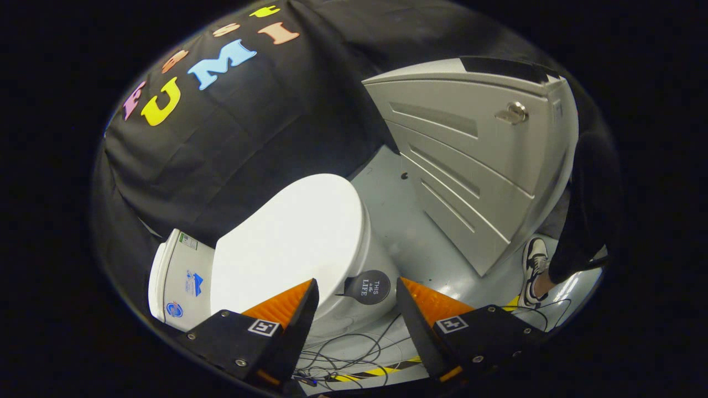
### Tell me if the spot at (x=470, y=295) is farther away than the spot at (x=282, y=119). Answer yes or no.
no

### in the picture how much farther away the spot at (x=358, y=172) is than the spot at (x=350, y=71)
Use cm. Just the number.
41.4

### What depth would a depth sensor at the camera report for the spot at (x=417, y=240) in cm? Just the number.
62.7

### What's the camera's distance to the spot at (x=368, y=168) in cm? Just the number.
117.7

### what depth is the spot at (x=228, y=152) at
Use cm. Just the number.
72.3

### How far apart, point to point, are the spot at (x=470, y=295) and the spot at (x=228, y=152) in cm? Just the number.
122.3

